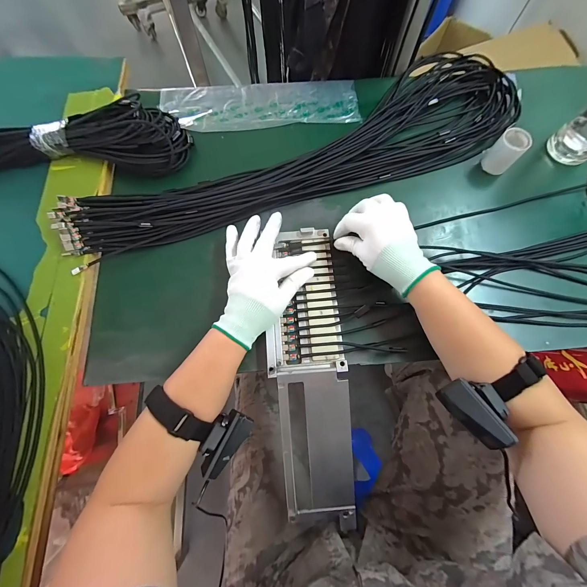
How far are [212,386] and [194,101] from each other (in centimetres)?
47.7

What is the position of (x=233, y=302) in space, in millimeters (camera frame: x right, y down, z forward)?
(-75, 11, 347)

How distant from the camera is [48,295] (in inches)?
14.38

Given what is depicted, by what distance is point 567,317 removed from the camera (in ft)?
1.216

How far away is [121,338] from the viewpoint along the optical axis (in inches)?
14.42

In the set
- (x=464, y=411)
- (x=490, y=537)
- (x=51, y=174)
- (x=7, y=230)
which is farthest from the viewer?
(x=7, y=230)

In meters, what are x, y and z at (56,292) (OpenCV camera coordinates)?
(-0.316, -0.001, 0.368)

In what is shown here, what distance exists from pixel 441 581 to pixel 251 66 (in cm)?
130.0

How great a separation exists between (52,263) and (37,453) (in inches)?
9.24

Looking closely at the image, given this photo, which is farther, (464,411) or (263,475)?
(263,475)

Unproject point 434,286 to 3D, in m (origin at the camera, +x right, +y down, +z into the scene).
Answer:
(0.159, -0.007, 0.311)

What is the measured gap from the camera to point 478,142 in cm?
44.6

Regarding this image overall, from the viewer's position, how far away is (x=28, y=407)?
0.325m

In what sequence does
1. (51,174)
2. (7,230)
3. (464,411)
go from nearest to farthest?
1. (464,411)
2. (51,174)
3. (7,230)

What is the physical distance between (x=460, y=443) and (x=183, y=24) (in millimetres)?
928

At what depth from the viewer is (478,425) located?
0.273 metres

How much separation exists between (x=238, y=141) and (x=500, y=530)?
657 millimetres

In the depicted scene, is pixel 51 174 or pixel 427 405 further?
pixel 51 174

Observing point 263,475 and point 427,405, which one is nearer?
point 427,405

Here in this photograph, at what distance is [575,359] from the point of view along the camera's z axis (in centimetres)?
52.1

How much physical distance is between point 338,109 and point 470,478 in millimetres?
575

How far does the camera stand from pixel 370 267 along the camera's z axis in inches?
13.79
